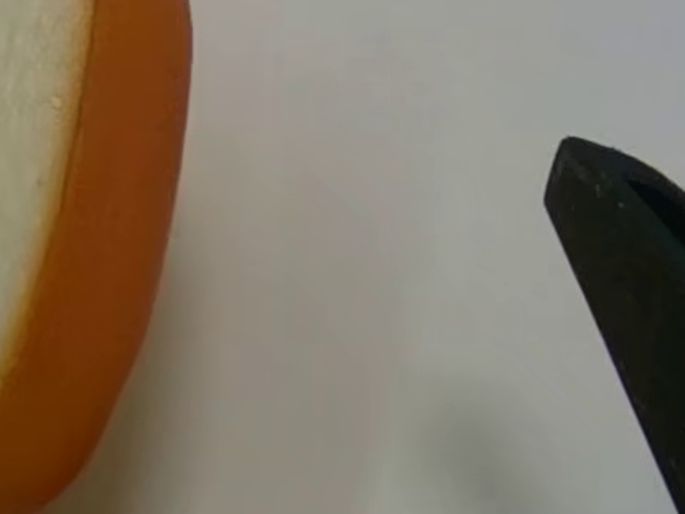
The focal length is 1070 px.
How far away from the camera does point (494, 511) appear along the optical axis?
19.9 cm

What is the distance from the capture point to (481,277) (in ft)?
0.705

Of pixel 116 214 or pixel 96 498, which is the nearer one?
pixel 116 214

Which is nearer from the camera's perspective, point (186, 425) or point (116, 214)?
point (116, 214)

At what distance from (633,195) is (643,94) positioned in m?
0.104

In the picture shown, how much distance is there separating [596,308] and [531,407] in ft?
0.271

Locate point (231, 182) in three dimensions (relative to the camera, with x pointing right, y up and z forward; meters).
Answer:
(-0.026, 0.017, 0.243)

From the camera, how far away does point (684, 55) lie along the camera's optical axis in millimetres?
216

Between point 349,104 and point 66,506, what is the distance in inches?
4.24

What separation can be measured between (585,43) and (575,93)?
1.1 cm

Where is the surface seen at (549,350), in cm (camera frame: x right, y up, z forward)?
(3.5, -1.6, 20.6)

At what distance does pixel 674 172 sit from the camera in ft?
0.687

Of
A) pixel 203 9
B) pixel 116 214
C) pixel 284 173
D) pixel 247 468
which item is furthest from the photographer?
pixel 203 9

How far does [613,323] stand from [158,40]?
2.77 inches

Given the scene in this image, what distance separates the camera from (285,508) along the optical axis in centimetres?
21.2

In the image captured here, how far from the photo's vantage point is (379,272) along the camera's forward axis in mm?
223

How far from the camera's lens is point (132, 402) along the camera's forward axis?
23.2 cm

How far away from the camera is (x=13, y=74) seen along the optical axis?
153mm

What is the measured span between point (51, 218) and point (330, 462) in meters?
0.096

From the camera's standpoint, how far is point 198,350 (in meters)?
0.230

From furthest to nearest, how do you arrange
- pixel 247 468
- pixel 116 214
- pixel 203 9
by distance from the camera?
pixel 203 9 → pixel 247 468 → pixel 116 214

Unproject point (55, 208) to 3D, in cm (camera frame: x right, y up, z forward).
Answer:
(-3.7, 0.6, 13.5)
